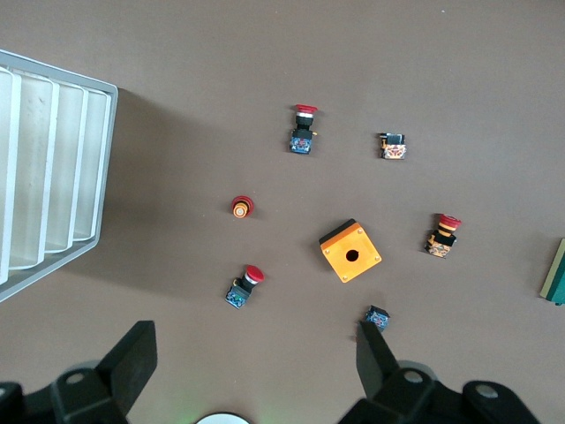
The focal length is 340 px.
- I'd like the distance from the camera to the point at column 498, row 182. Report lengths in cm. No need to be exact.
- Somewhere near 62 centimeters.
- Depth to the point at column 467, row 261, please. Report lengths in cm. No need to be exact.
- Around 65 centimeters.
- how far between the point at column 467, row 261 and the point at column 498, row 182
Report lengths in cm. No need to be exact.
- About 16 centimeters, straight-line.
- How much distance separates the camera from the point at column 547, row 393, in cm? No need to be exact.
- I'd say 73 centimeters.
